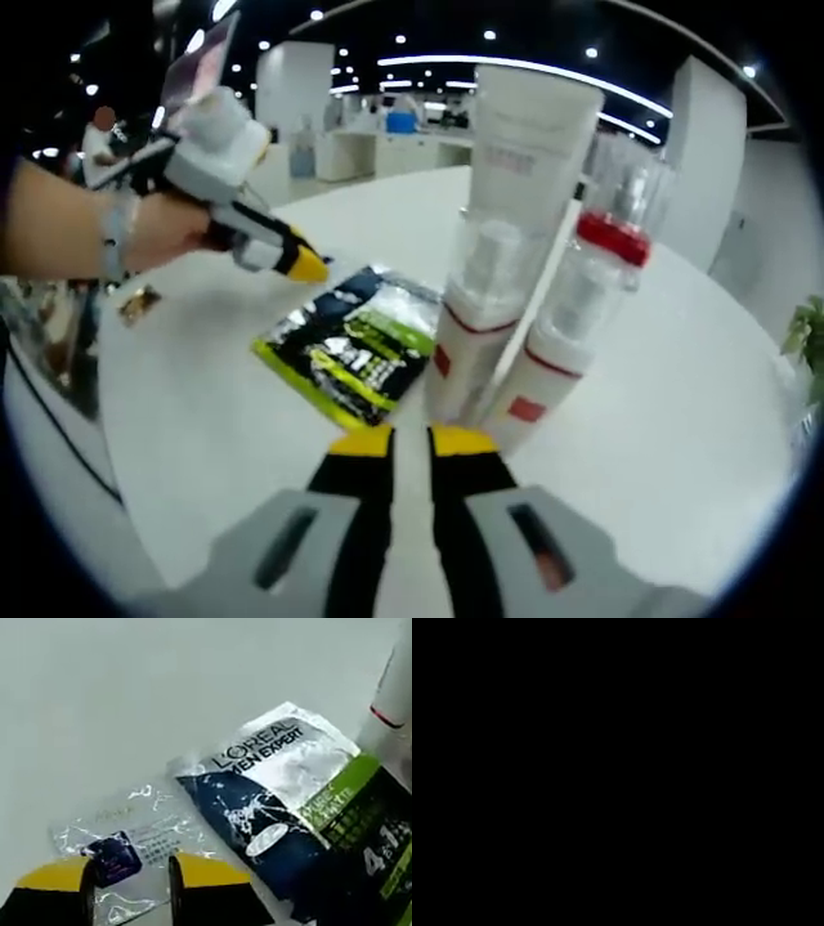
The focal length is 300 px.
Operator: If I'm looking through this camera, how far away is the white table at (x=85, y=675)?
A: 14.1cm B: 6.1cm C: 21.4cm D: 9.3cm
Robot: C: 21.4cm
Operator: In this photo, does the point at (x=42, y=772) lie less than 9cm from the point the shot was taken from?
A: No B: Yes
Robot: A: No
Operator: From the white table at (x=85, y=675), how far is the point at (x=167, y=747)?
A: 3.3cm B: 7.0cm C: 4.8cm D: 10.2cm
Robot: D: 10.2cm
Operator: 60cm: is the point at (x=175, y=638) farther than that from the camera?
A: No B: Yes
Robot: A: No
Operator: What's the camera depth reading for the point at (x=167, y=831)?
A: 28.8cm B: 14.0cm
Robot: B: 14.0cm
